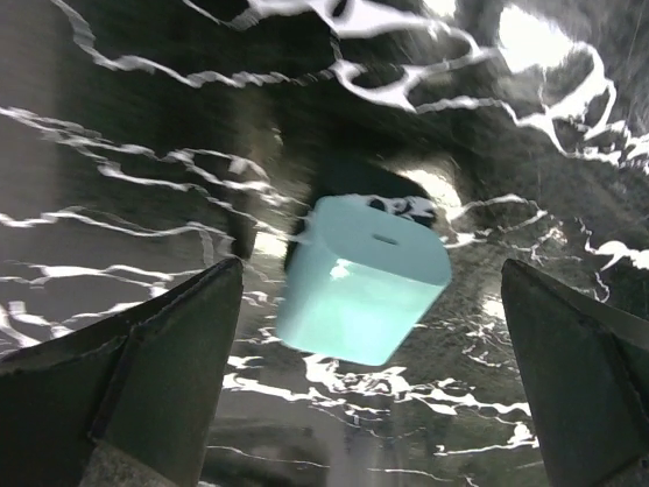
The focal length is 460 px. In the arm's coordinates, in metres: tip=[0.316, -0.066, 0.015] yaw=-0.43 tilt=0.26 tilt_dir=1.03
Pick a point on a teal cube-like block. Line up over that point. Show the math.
Teal cube-like block: at (367, 272)
Where the gripper would land: (370, 271)
Gap right in the image ≈ -0.001 m
Gap up in the image ≈ 0.017 m
Image right, in the arm's axes = (cos(yaw), sin(yaw)) = (cos(-0.43), sin(-0.43)) = (0.909, -0.417)
Image up, in the arm's axes = (-sin(yaw), cos(yaw)) = (0.417, 0.909)
Move = gap right · image right + gap up · image up = -0.001 · (0.909, -0.417) + 0.017 · (0.417, 0.909) = (0.006, 0.016) m
Target = tip + move = (0.316, -0.066) + (0.006, 0.016) = (0.322, -0.050) m
Length of the move = √(0.006² + 0.016²) = 0.017 m
Lined up to begin with (within 0.02 m)? 0.017 < 0.02, so yes
